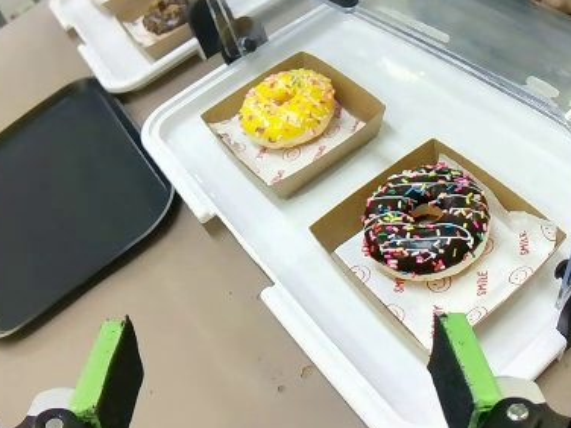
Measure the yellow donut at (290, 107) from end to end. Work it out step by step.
True size: about 9.2 cm
Edges: (240, 117), (334, 101)
Size in pixels = sqrt((334 - 240)^2 + (117 - 101)^2) = 95 px
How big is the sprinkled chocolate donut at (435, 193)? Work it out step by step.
True size: about 8.9 cm
Edges: (363, 220), (488, 220)
Size in pixels = 488 - 363 = 125 px
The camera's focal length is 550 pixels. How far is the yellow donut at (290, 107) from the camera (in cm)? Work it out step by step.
Depth = focal length * true size / size in pixels = 550 * 9.2 / 95 = 53.3 cm
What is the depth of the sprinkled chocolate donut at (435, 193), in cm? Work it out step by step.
Depth = focal length * true size / size in pixels = 550 * 8.9 / 125 = 39.2 cm
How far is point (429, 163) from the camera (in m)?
0.441
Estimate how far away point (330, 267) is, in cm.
41.7
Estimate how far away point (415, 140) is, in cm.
48.4
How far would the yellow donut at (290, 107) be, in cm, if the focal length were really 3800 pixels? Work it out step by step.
Depth = focal length * true size / size in pixels = 3800 * 9.2 / 95 = 368.0 cm
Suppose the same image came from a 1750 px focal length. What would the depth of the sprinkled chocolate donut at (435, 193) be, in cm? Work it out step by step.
Depth = focal length * true size / size in pixels = 1750 * 8.9 / 125 = 124.6 cm
